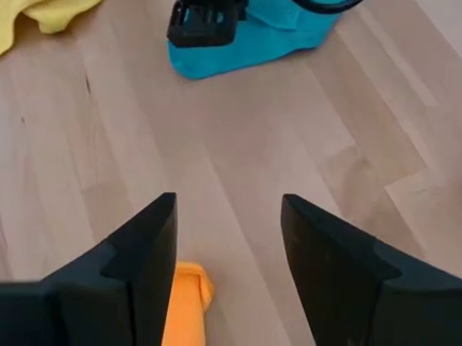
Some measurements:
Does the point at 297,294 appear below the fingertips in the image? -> Yep.
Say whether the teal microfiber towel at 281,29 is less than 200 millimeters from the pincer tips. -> Nope
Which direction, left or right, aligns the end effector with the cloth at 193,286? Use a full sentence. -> The cloth at 193,286 is positioned to the gripper's left.
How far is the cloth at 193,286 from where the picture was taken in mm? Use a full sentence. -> The photo places the cloth at 193,286 at a depth of 308 millimeters.
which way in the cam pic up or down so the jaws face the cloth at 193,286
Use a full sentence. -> In the gripper's camera frame, the direction toward the cloth at 193,286 is down.
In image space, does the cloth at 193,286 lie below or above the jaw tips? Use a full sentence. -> The cloth at 193,286 appears below the jaw tips in the photo.
